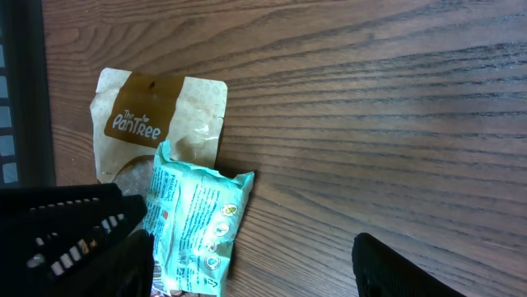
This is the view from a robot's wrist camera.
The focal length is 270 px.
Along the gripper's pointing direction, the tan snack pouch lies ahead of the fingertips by 5.9 inches.
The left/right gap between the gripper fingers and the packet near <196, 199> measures 1.8 inches left.
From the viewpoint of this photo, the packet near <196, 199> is 7.3 inches away.
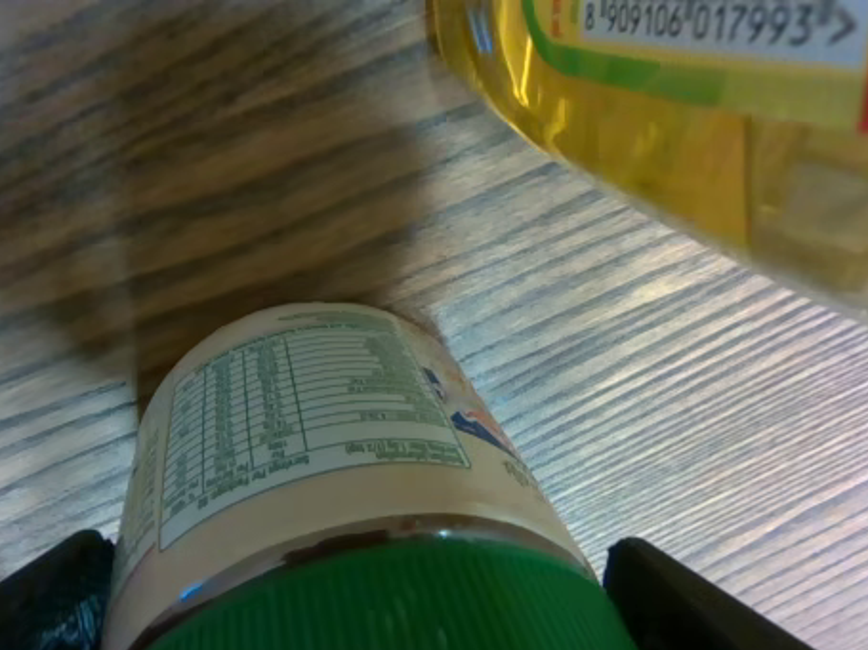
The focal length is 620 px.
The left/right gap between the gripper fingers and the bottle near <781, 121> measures 1.1 inches right.
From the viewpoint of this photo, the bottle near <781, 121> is 1.7 inches away.
